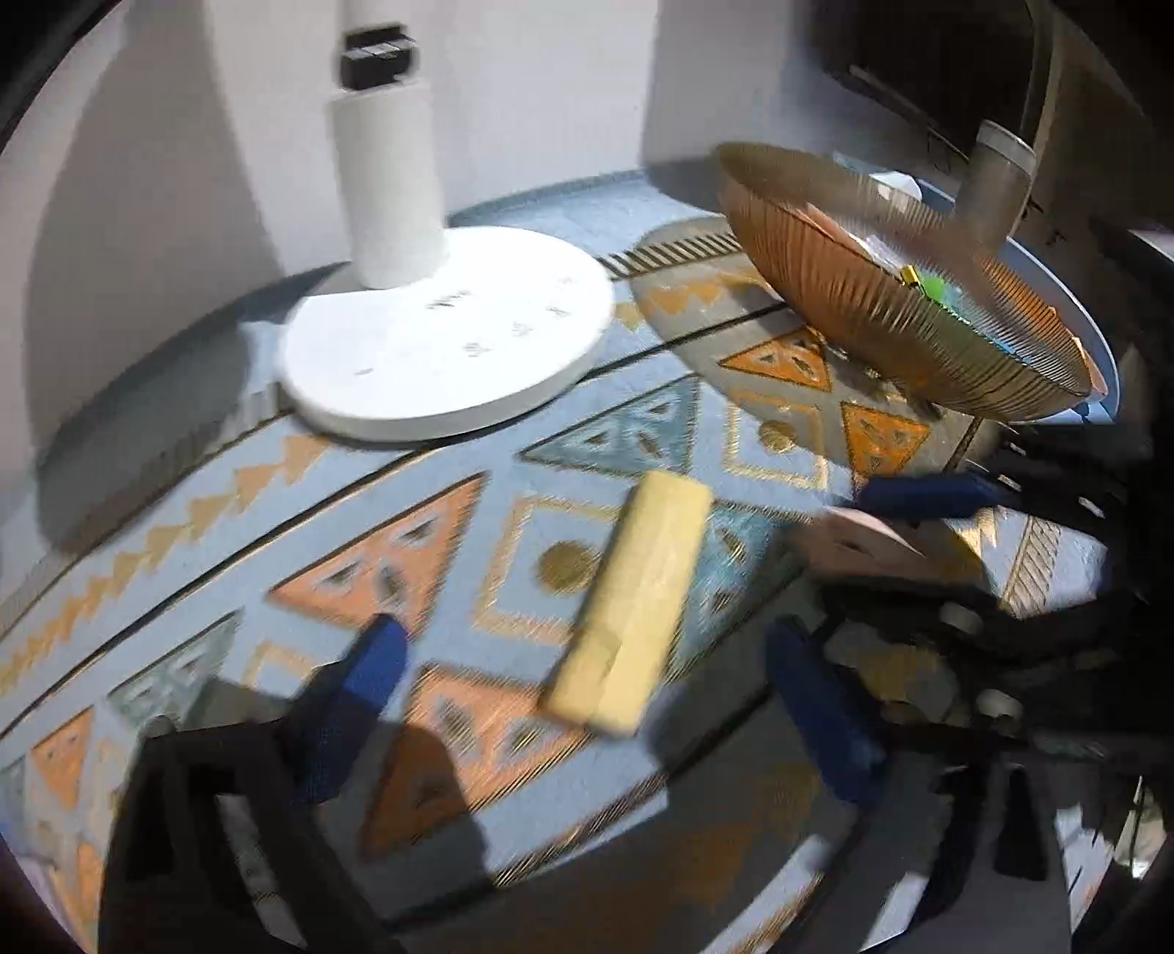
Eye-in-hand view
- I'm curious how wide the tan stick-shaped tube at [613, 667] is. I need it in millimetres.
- about 24 millimetres
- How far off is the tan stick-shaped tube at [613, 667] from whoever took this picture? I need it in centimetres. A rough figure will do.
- about 10 centimetres
